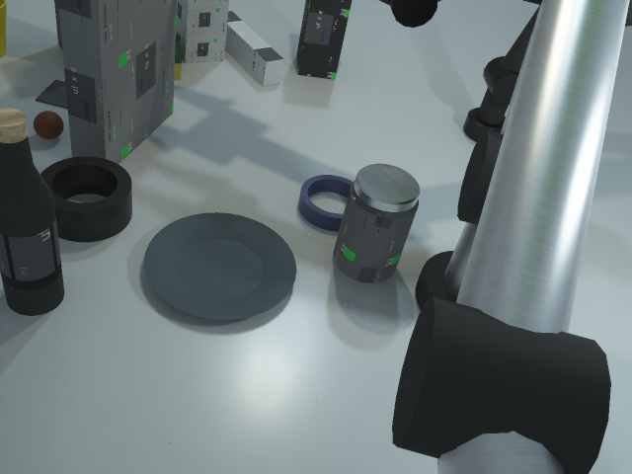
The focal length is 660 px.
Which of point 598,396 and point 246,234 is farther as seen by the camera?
point 246,234

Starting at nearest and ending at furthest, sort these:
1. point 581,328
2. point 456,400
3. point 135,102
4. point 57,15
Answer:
point 456,400 < point 581,328 < point 135,102 < point 57,15

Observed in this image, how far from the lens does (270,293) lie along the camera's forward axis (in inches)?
30.67

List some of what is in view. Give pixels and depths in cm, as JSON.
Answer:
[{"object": "box", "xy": [253, 51], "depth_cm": 114.8}, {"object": "bottle", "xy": [27, 225], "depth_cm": 62.9}, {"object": "plate", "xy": [220, 266], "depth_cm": 80.9}]

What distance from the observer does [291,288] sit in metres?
0.807

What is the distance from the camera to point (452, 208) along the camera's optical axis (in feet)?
3.230

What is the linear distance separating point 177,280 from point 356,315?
8.53 inches

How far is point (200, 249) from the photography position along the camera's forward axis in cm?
82.4

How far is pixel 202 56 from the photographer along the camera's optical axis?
1.171 m

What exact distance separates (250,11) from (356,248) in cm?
76.9

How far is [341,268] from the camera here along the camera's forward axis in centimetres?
83.3

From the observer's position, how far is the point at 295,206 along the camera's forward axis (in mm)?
924

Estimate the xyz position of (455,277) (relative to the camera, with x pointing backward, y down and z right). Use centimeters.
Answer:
(-78.3, 4.9, 16.5)

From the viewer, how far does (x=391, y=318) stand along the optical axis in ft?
2.622

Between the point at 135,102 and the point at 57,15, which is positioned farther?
the point at 57,15

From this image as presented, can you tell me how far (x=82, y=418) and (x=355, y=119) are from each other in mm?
681

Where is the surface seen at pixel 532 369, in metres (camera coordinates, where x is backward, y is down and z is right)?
(-0.395, 0.079, 0.129)

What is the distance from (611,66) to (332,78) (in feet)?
2.318
